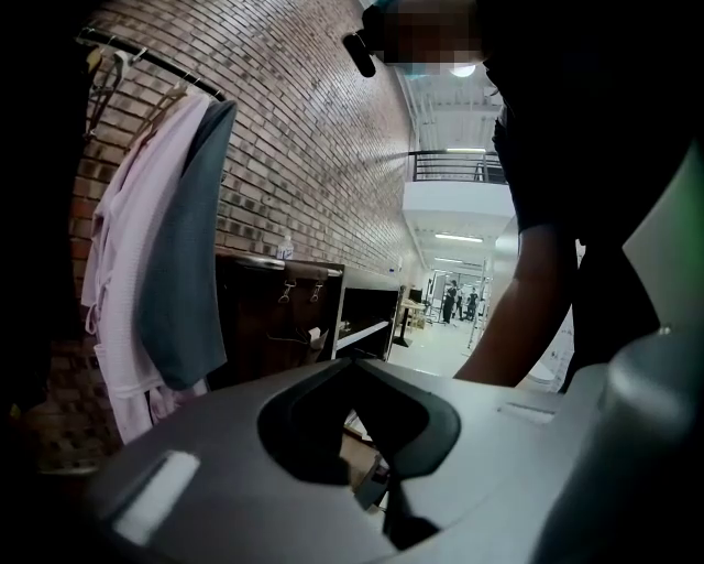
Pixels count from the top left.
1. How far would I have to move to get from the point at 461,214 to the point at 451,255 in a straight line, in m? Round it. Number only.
2.55
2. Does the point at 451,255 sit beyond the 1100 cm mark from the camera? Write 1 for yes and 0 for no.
0
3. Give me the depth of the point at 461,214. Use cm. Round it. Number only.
257
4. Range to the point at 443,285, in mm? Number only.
4957
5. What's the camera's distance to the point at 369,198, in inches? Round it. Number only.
67
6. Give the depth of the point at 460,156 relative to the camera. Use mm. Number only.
2654
